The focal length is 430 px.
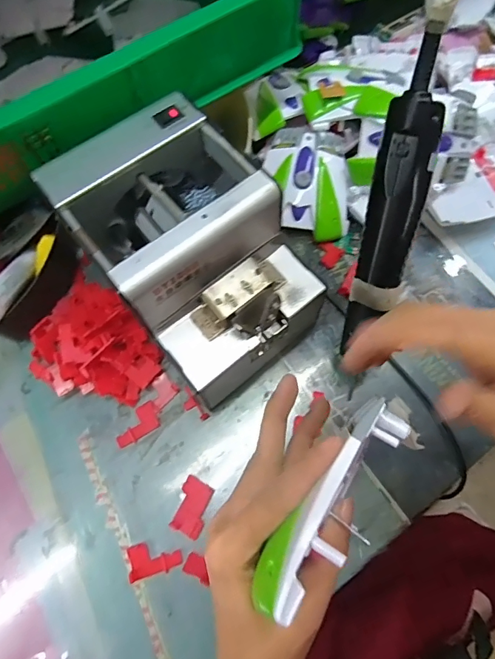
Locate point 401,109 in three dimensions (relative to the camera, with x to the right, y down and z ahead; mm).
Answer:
(100, -143, 257)

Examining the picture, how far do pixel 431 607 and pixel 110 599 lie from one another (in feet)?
0.78

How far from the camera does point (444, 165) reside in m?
0.37

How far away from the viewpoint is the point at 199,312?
31.5 cm

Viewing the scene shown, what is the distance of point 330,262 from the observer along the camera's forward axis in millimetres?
411

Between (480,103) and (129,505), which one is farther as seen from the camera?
(480,103)

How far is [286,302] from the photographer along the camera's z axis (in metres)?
0.32

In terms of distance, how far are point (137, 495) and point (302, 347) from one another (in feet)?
0.59

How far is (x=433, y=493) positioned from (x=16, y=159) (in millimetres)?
403

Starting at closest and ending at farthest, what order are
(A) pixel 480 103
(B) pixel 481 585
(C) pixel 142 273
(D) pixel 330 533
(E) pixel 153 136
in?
(D) pixel 330 533
(C) pixel 142 273
(E) pixel 153 136
(B) pixel 481 585
(A) pixel 480 103

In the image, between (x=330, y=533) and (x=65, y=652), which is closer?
(x=330, y=533)

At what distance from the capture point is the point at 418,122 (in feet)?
0.83

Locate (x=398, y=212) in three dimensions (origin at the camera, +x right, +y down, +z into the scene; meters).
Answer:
(0.106, -0.082, 0.283)

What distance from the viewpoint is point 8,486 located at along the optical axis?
36.9 cm

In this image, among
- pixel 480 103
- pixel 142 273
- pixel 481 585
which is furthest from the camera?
pixel 480 103

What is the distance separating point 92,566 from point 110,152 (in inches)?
11.87

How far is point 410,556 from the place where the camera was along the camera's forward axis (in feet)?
1.31

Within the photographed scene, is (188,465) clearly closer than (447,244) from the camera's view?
Yes

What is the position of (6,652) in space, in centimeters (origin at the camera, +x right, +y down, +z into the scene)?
(-16.5, 22.0, 33.3)

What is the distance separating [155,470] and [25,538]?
10.4 cm

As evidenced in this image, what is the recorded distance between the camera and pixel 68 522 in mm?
355

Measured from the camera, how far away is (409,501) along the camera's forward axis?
0.35 m

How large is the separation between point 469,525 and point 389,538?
16.0cm
